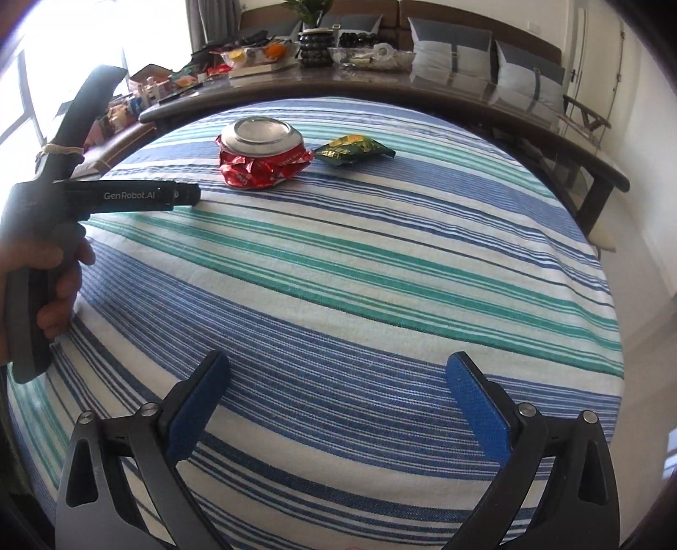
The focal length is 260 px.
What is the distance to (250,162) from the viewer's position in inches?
6.43

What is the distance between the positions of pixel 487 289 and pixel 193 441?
0.154 meters

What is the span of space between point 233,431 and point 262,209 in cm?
13.9

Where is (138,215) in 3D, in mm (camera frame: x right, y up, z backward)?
(-174, 56, -176)

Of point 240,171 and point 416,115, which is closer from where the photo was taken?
point 240,171

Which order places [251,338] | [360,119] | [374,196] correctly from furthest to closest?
[360,119] > [374,196] > [251,338]

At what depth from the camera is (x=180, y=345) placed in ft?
0.357

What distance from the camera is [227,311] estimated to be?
121 millimetres

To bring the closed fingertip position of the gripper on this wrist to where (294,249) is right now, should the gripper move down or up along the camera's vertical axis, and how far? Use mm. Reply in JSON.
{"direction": "up", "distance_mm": 54}

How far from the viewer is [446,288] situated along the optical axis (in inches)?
5.07

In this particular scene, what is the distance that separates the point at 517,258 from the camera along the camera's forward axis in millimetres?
143

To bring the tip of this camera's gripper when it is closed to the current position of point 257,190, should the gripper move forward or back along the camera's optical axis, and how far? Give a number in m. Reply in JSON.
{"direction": "forward", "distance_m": 0.056}

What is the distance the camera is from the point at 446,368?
0.101m

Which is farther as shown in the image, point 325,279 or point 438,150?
point 438,150

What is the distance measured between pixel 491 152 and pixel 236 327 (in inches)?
12.76

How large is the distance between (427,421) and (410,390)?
15 millimetres

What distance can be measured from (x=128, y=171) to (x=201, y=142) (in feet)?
0.381

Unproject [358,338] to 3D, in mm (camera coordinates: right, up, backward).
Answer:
(10, -26, -113)

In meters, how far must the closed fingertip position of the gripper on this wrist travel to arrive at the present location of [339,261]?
0.048

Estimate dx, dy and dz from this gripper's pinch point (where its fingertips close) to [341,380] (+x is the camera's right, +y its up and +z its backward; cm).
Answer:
(0.1, -0.5, 2.8)

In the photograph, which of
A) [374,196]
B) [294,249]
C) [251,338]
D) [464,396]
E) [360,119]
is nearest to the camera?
[464,396]

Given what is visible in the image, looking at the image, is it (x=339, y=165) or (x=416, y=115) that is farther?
(x=416, y=115)

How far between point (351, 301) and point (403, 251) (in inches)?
1.77

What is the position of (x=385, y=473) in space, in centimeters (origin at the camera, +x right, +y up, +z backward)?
(1.8, -7.2, -7.7)

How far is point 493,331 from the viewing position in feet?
0.368

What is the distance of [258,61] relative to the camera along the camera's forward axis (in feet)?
1.598

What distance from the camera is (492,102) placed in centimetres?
34.6
